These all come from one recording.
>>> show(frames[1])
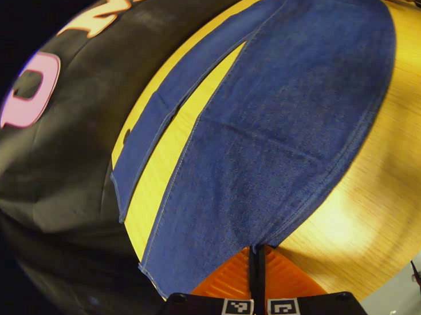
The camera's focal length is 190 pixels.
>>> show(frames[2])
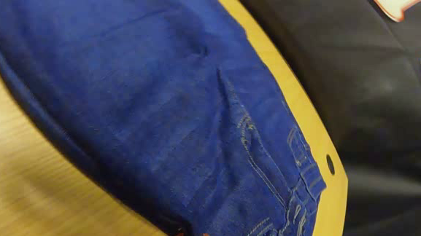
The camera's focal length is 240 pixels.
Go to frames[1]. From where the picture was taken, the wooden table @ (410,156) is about 67 mm away.
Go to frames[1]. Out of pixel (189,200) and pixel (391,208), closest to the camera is pixel (391,208).
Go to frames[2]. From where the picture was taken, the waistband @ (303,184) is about 309 mm away.
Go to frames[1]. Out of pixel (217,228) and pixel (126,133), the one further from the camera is pixel (126,133).
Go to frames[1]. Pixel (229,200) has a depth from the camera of 170 mm.
